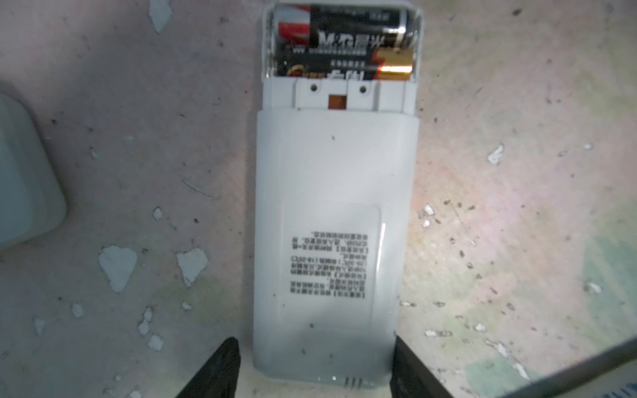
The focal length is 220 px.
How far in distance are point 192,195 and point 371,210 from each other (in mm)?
73

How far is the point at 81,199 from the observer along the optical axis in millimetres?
98

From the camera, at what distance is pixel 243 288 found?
0.320ft

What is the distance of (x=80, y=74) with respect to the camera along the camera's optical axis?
0.091 metres

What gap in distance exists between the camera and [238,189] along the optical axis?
0.301ft

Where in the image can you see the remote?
[330,189]

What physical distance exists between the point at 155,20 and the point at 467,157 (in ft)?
0.420

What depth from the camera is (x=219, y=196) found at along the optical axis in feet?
0.305

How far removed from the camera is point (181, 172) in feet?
0.305

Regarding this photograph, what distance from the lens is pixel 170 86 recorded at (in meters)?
0.088

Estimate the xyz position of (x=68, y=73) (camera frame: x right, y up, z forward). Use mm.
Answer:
(-98, 55, 91)

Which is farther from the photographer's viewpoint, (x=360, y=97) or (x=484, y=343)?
(x=484, y=343)

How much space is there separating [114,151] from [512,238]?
16.4cm

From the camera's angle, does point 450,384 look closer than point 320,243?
No

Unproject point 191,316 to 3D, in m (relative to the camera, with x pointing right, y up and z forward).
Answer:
(-0.053, -0.042, 0.101)

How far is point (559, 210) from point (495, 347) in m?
0.056

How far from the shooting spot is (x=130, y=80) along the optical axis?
8.9cm
